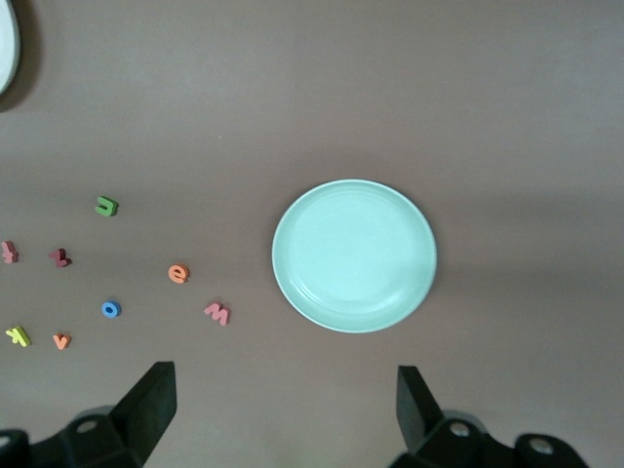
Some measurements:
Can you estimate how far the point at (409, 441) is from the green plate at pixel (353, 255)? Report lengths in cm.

approx 35.4 cm

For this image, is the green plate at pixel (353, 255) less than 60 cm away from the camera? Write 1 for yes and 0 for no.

1

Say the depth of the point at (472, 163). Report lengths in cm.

Looks like 43.4 cm.

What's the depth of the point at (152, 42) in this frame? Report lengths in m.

About 0.446 m from the camera.

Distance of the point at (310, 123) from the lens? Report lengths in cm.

That's 44.7 cm.

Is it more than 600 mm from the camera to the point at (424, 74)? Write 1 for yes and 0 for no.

0

